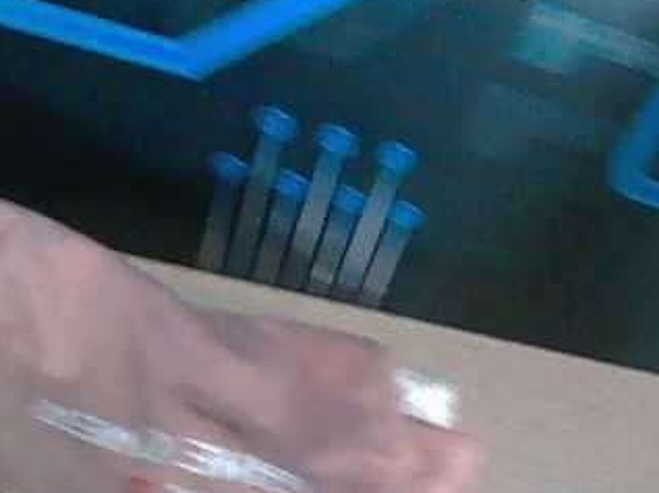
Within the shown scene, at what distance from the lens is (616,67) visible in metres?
0.44

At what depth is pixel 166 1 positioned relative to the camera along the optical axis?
438mm

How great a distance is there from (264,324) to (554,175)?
0.668ft

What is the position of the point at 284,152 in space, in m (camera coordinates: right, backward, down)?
(-0.025, -0.491, -0.055)

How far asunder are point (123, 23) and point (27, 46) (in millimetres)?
54

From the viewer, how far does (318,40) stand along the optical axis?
1.464ft

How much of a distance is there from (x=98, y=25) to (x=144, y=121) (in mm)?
58

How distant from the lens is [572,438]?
0.52 meters

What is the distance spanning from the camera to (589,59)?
1.451 feet

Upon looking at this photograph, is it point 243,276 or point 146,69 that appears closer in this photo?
point 146,69

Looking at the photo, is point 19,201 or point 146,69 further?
point 19,201

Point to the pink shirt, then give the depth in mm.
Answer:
[181, 462], 347 mm

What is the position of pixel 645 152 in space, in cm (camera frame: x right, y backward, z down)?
(19.2, -47.7, -5.8)

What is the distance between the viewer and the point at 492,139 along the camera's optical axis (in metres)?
0.48

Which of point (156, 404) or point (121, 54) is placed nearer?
point (156, 404)

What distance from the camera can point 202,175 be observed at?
0.51 metres

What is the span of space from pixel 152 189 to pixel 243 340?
0.15 metres

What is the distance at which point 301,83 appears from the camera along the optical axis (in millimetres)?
462
